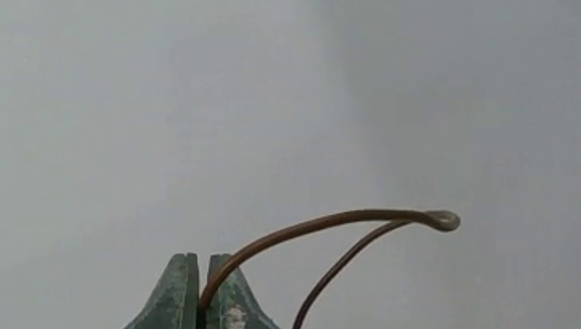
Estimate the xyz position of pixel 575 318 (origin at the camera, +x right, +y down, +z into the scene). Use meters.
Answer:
(0.342, 0.187, 0.876)

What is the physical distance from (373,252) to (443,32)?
0.28 m

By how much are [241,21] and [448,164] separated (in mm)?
293

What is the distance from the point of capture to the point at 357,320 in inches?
30.07

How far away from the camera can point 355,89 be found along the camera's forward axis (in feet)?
2.61

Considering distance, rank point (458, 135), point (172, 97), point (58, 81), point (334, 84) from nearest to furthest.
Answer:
point (58, 81)
point (172, 97)
point (334, 84)
point (458, 135)

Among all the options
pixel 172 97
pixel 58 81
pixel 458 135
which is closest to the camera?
pixel 58 81

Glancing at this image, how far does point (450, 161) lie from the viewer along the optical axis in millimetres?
832

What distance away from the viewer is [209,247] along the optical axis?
706 mm

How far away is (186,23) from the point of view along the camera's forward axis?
0.72 metres

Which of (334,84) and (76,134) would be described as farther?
(334,84)

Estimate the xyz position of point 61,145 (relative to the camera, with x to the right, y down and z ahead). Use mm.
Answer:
(-224, -19, 658)

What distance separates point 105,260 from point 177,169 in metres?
0.12

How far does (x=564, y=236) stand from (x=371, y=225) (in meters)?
0.27

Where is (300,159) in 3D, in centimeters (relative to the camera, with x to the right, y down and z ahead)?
(0.9, -0.5, 75.8)

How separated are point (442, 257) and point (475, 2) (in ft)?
1.03

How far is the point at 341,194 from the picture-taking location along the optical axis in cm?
77.3

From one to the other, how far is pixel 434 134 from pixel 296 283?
0.799 feet

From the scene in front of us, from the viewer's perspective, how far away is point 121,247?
2.198ft

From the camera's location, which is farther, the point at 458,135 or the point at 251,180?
the point at 458,135

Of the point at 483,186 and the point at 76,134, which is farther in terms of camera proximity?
the point at 483,186

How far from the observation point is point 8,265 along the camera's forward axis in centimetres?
62.6

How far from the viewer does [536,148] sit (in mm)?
882
